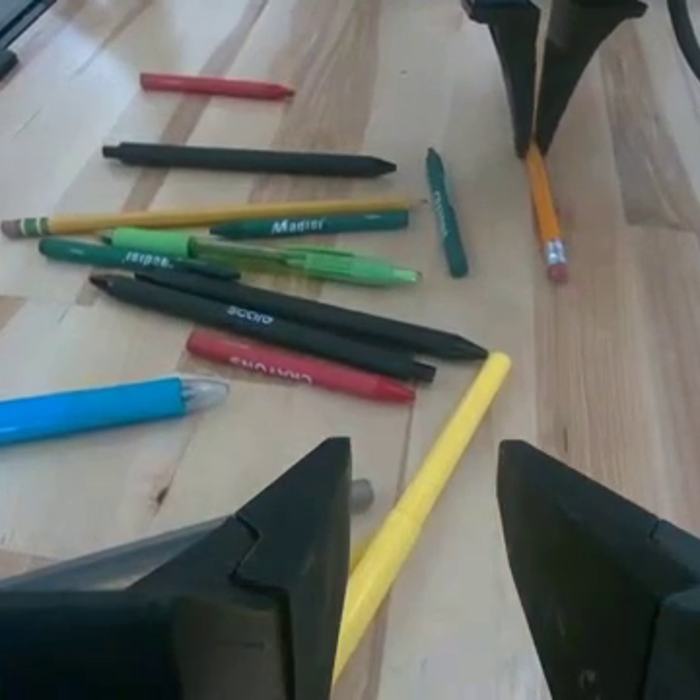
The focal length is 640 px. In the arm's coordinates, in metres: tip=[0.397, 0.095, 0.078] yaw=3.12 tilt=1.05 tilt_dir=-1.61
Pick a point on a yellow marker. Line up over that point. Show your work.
Yellow marker: at (428, 492)
Going straight down, the gripper lands at: (391, 625)
Offset right in the picture ~ 0.012 m
Offset up in the picture ~ 0.039 m
Picture right, in the arm's axes = (cos(yaw), sin(yaw)) = (cos(3.12), sin(3.12)) = (-1.000, 0.022)
Picture up, in the arm's axes = (-sin(yaw), cos(yaw)) = (-0.022, -1.000)
Move = offset right * picture right + offset up * picture up = 0.012 * (-1.000, 0.022) + 0.039 * (-0.022, -1.000) = (-0.013, -0.039) m
Target = tip + move = (0.397, 0.095) + (-0.013, -0.039) = (0.384, 0.056) m
Distance to move = sqrt((-0.013)**2 + (-0.039)**2) = 0.041 m
Lined up before the move (within 0.02 m)? 0.041 >= 0.02, so no
